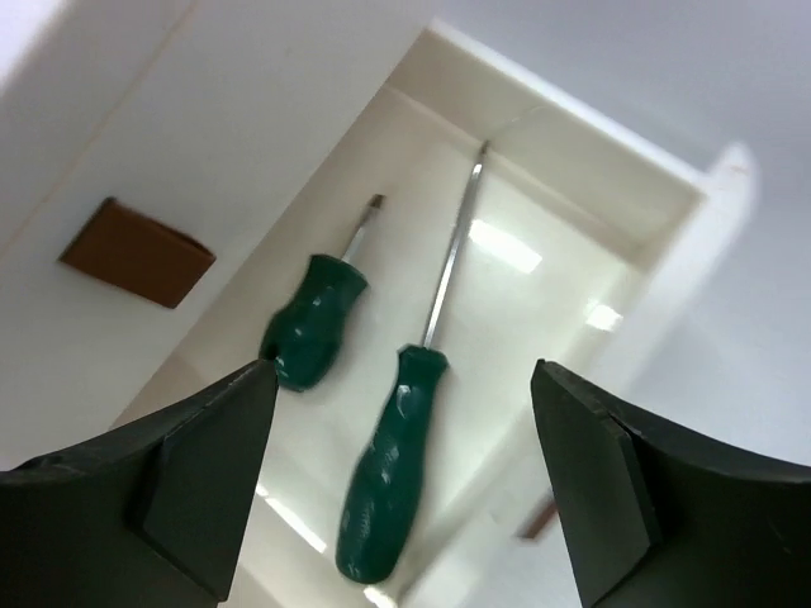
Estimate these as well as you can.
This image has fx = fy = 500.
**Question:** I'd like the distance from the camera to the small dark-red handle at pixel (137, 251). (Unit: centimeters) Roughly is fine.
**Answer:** Looks like 14cm.

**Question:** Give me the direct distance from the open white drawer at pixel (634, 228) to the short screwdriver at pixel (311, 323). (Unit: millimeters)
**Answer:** Straight line: 145mm.

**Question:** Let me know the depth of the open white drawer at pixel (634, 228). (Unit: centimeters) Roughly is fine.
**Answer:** Somewhere near 21cm.

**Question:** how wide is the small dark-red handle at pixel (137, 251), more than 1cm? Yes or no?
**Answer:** Yes.

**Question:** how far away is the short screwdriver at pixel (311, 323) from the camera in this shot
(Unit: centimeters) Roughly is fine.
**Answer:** Depth: 22cm.

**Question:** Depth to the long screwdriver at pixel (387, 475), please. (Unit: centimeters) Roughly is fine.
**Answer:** I'd estimate 20cm.

